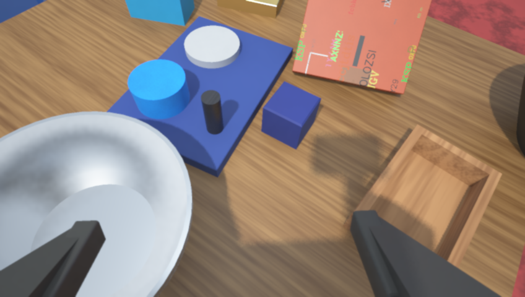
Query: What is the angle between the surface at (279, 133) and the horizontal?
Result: Approx. 90°
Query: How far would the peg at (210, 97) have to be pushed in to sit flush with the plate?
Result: Approx. 32 mm
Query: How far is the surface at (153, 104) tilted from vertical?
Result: Approx. 0°
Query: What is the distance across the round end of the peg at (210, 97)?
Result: Approx. 12 mm
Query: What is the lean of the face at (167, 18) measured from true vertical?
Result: Approx. 0°
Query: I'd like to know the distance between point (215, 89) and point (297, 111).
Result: Approx. 72 mm
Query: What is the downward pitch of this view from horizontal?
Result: Approx. 58°
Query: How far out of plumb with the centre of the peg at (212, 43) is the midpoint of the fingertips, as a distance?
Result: Approx. 185 mm
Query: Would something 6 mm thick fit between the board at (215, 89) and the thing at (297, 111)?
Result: Yes
